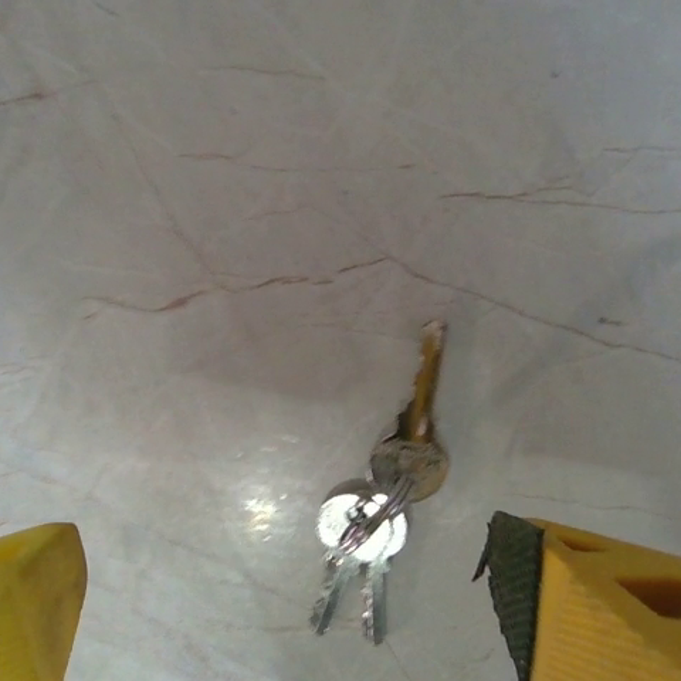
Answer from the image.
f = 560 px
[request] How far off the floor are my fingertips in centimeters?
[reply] 3.2 cm
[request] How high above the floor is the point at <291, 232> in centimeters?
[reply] 0.0 cm
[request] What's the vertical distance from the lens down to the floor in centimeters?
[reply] 11.3 cm
